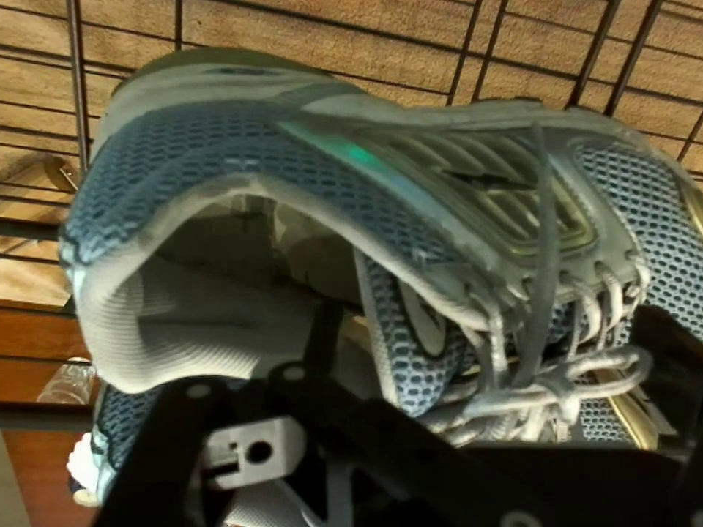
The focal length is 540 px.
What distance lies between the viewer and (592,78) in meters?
0.507

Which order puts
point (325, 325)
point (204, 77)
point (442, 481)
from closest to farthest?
point (442, 481)
point (325, 325)
point (204, 77)

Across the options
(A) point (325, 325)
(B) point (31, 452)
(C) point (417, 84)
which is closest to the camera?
(A) point (325, 325)

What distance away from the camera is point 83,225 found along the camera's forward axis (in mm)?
140

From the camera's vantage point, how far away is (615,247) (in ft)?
0.579

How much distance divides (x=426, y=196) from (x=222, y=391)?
7.5cm

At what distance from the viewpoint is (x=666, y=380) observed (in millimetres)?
135

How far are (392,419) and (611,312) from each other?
114 mm

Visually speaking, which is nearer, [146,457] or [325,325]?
[146,457]

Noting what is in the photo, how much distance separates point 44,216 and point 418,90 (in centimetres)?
37.9

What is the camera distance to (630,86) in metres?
0.506

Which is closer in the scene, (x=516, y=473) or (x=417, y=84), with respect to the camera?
(x=516, y=473)

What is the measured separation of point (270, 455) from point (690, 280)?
17.0 centimetres

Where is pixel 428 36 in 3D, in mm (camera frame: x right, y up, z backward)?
(70, 207, -488)

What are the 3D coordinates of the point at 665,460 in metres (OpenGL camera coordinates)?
(0.054, -0.034, -0.089)

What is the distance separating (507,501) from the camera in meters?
0.071

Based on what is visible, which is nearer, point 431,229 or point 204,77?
point 431,229

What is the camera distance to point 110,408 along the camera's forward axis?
189mm

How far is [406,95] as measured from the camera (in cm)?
51.8

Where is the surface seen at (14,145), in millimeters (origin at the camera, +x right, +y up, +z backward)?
(-307, 108, -511)

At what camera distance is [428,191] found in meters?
0.151

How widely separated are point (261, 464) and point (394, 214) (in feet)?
0.227

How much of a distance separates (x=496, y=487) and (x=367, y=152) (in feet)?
0.337
